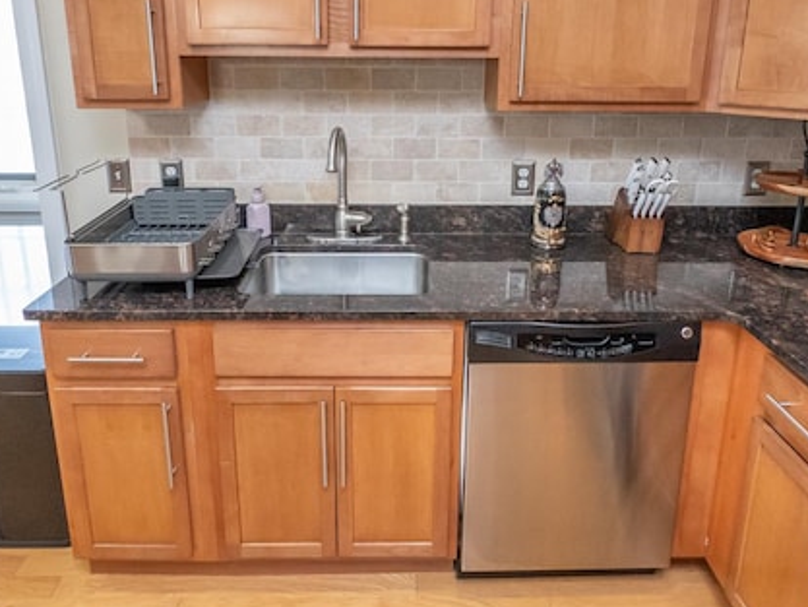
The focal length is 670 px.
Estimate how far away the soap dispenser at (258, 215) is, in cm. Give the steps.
Opposite edges: (259, 186), (261, 238)
True size ≈ 16.6 cm
Apparent size = sqrt((261 - 259)^2 + (238 - 186)^2) = 52 px
Distance from the camera = focal length * true size / apparent size = 670 * 16.6 / 52 = 213.9 cm
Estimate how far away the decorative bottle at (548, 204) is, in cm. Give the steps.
Opposite edges: (555, 158), (547, 251)
True size ≈ 29.5 cm
Apparent size = sqrt((555 - 547)^2 + (251 - 158)^2) = 93 px
Distance from the camera = focal length * true size / apparent size = 670 * 29.5 / 93 = 212.5 cm
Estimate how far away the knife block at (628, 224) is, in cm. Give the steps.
Opposite edges: (624, 190), (624, 252)
True size ≈ 19.9 cm
Apparent size = 252 - 190 = 62 px
Distance from the camera = focal length * true size / apparent size = 670 * 19.9 / 62 = 215.0 cm
